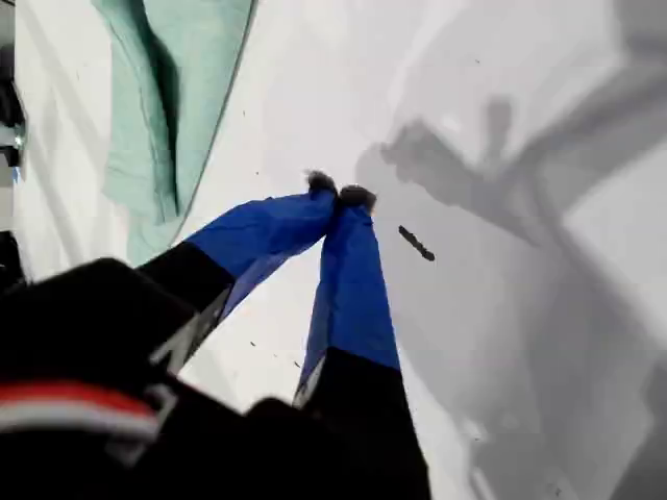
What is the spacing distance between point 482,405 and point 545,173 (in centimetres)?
7.8

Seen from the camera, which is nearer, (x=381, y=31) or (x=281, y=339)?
(x=381, y=31)

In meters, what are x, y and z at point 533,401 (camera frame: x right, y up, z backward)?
(0.061, -0.046, -0.155)

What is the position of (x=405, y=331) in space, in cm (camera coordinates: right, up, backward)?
(2.7, -3.0, -18.5)

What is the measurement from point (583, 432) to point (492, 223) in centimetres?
6.5

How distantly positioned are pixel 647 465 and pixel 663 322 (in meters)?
0.04

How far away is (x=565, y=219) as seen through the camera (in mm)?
138

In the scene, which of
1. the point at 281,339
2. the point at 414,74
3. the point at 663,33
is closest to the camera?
the point at 663,33

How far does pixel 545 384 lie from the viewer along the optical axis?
0.498 feet

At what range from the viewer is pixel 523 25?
13.4 cm

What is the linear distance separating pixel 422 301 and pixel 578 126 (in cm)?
7.5

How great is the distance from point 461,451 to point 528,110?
115 millimetres

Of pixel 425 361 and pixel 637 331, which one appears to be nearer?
pixel 637 331

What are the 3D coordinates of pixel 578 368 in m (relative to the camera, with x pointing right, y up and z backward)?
(0.069, -0.033, -0.144)

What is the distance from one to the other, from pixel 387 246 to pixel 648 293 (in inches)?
3.23

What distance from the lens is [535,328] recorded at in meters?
0.15

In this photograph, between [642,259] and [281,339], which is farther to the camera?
[281,339]

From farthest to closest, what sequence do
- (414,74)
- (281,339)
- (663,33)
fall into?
(281,339)
(414,74)
(663,33)

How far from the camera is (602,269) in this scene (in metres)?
0.13

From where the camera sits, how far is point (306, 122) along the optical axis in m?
0.20

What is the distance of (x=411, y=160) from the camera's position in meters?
0.17

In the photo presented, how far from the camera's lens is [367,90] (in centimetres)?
17.5

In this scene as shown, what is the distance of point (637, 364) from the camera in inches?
5.23
